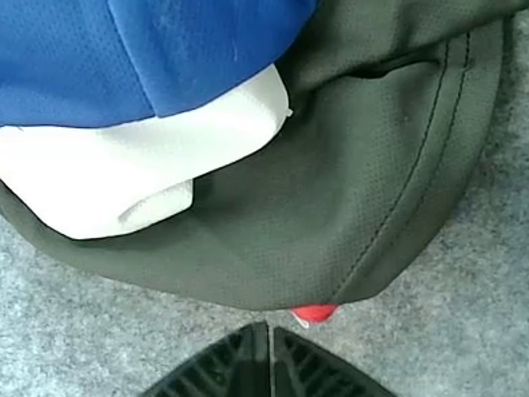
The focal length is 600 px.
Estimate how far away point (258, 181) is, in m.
0.188
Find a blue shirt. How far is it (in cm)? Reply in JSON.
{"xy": [79, 11], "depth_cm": 13.4}
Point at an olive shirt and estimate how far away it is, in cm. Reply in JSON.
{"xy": [386, 183], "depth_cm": 17.3}
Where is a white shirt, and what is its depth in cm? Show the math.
Position in the image: (131, 165)
Opposite edges: (13, 193), (277, 131)
Apparent size = sqrt((277 - 13)^2 + (193 - 131)^2) = 271 px
Physical size ≈ 8.4 cm
Distance = focal length * physical size / apparent size = 600 * 8.4 / 271 = 18.6 cm
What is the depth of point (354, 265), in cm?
17.9
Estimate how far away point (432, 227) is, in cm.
18.0
